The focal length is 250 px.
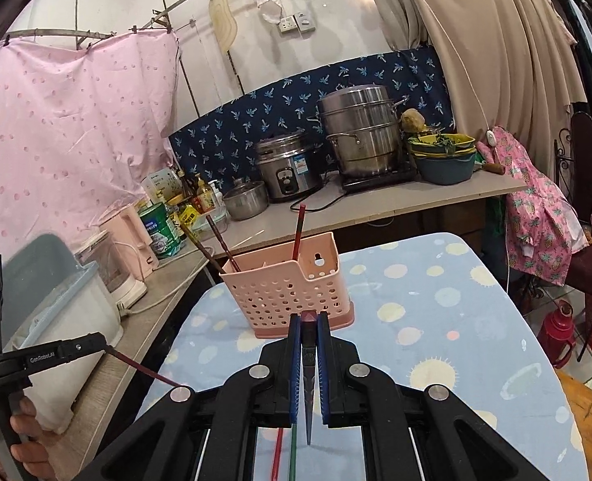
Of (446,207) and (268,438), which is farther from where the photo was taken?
(446,207)

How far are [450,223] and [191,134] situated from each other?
1286 millimetres

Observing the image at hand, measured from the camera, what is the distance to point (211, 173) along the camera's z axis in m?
1.33

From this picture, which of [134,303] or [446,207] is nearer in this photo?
[134,303]

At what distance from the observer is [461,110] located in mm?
853

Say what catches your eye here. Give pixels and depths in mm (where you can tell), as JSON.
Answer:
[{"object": "pink perforated utensil holder", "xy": [283, 295], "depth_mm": 390}, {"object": "red flask", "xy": [558, 331]}, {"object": "rice cooker", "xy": [287, 167], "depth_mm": 960}]

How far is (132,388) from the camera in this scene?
1.267 feet

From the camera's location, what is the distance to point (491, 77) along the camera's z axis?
71.5 cm

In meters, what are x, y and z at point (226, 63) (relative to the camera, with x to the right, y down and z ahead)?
(-0.387, -0.965, 1.105)

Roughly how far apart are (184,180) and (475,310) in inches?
49.58

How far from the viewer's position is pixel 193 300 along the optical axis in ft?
2.26

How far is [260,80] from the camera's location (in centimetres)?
114.3

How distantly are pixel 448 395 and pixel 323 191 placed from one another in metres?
1.00

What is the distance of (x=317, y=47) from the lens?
40.68 inches

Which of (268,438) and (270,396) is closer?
(270,396)

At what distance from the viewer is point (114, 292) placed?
59.2cm

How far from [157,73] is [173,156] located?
1.664 ft

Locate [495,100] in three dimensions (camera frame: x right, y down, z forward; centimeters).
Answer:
(90.0, -67.5, 76.8)
